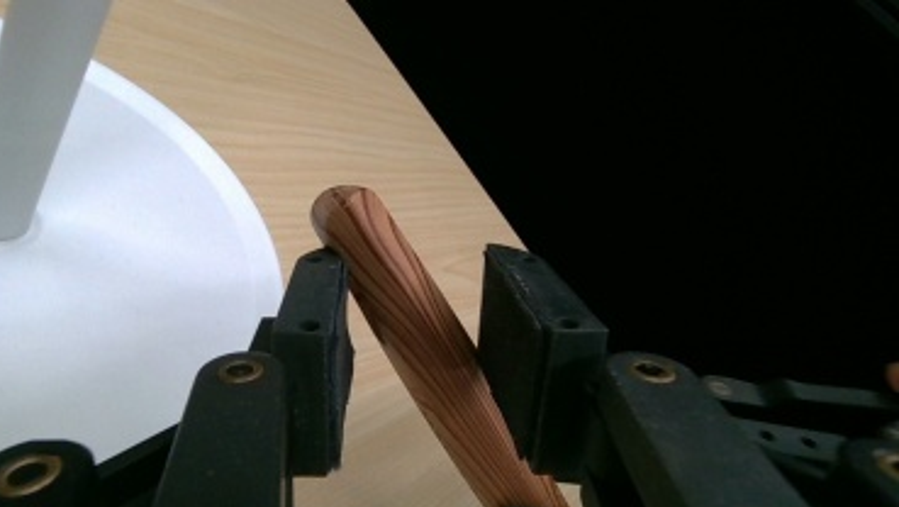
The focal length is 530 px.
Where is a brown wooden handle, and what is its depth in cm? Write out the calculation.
Pixel: (410, 313)
Edge pixels: (404, 378), (468, 339)
Span in the image = √((468 - 404)² + (378 - 339)²) = 75 px
True span ≈ 1.6 cm
Depth = focal length · true span / span in the image = 530 · 1.6 / 75 = 11.3 cm
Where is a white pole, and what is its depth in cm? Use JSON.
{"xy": [49, 28], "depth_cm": 12.2}
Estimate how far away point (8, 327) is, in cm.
15.2
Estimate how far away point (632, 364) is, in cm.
7.5
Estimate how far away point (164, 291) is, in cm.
19.2
